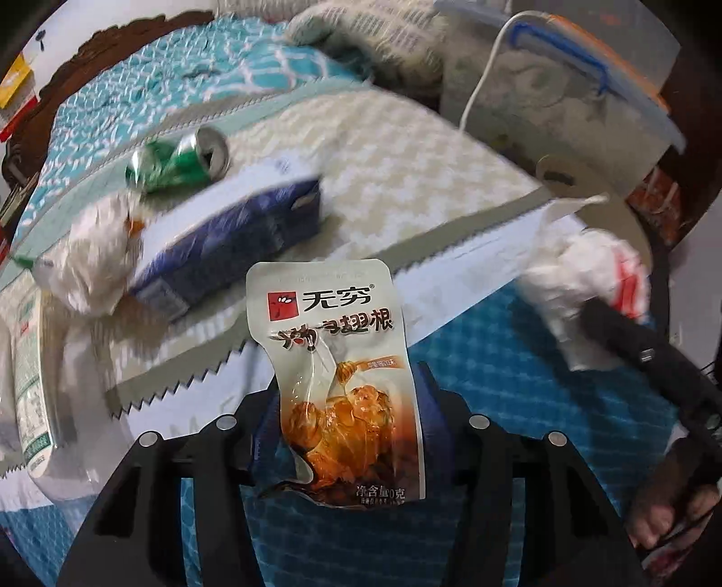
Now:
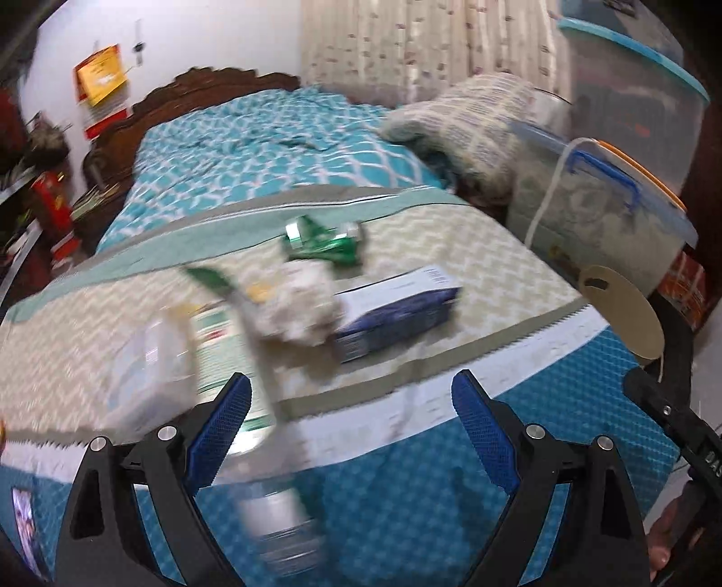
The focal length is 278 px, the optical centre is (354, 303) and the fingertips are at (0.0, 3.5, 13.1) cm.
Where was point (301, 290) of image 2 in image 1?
[76, 244]
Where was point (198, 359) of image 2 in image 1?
[15, 362]
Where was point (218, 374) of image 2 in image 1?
[24, 377]
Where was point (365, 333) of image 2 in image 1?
[168, 279]
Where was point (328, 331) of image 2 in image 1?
[124, 288]
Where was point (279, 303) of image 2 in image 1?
[62, 268]
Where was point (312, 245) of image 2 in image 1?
[156, 173]
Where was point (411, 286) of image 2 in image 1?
[238, 190]
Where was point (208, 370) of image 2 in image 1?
[19, 375]
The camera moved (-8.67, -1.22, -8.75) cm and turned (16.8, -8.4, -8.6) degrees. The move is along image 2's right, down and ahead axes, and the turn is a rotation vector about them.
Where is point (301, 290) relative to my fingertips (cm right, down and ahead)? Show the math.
Match in image 1: (76, 244)
Lens distortion: too large to triangulate
Depth by eye ≈ 19.8 cm
Right of the camera = (x - centre x) × depth / focal length = (301 - 354) × 19.8 / 278 = -3.8 cm
Down from the camera = (y - centre y) × depth / focal length = (290 - 303) × 19.8 / 278 = -0.9 cm
Offset = (right, down, depth) - fingertips = (-3.8, -0.9, 19.8) - (0.0, 3.5, 13.1) = (-3.8, -4.4, 6.7) cm
If I closed now, would that point be between the fingertips? no
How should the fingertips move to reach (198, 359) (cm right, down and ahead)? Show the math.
Match in image 1: (15, 362)
Lens distortion: too large to triangulate
Depth by eye ≈ 16.6 cm
Right of the camera ≈ -10.7 cm
Down from the camera ≈ 3.8 cm
Offset = (right, down, depth) - fingertips = (-10.7, 3.8, 16.6) - (0.0, 3.5, 13.1) = (-10.7, 0.3, 3.5) cm
If I closed now, would that point be between the fingertips? no
